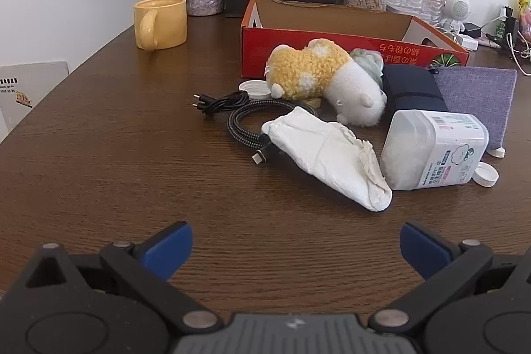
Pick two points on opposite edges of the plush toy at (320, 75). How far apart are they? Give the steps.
Actual size: about 13.5 cm
Edge pixels: (269, 56), (385, 100)
Size in the image = sqrt((385 - 269)^2 + (100 - 56)^2) = 124 px
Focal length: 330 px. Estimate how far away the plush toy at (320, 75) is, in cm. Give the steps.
Depth = focal length * actual size / size in the image = 330 * 13.5 / 124 = 35.9 cm
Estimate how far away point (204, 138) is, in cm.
31.2
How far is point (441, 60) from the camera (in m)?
0.429
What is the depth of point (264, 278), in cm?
19.4
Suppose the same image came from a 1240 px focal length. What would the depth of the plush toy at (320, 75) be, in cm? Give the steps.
Depth = focal length * actual size / size in the image = 1240 * 13.5 / 124 = 135.0 cm
